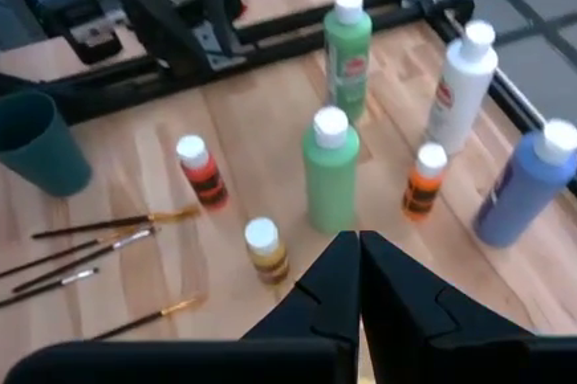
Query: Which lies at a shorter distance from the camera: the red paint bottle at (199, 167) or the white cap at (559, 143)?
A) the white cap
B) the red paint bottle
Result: A
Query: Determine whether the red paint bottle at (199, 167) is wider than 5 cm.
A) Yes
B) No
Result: B
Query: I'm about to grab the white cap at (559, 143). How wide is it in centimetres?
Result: 2.6 cm
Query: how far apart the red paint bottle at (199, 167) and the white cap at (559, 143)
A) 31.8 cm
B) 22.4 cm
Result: A
